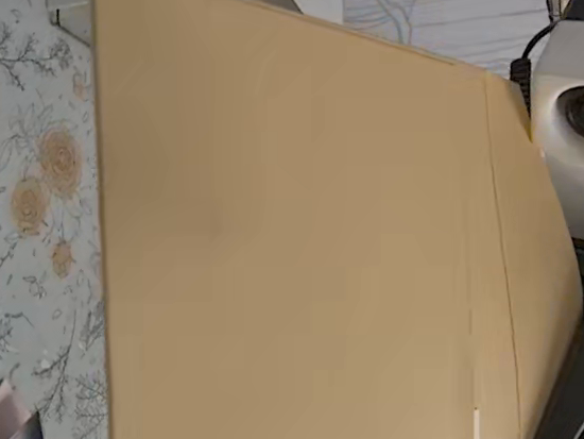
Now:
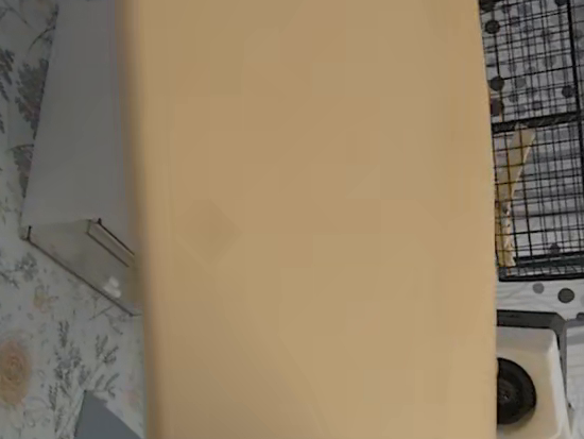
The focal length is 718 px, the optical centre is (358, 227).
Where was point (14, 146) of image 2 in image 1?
out of view
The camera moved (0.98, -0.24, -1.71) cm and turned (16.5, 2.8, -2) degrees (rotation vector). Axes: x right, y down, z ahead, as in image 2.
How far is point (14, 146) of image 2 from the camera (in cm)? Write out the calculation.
Same point in image 1: out of view, so can't triangulate
Depth by eye ~ 46.0 cm
